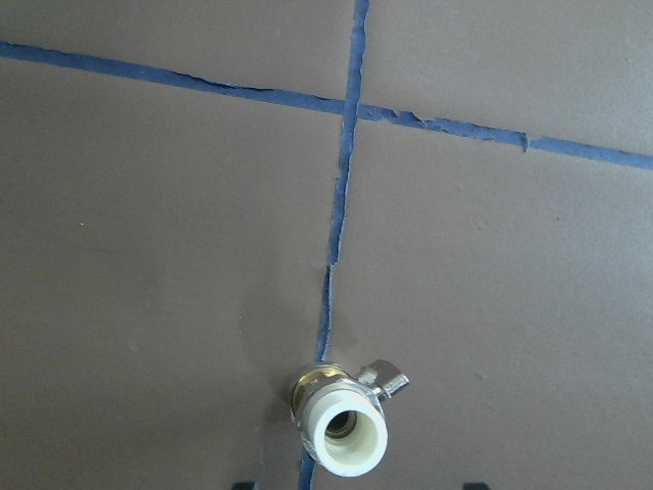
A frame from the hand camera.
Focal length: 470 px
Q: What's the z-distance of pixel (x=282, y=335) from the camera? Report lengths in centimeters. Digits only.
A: 29.8
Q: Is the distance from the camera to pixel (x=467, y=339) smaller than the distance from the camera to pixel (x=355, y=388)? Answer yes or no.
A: No.
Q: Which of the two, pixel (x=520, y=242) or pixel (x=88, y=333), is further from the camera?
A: pixel (x=520, y=242)
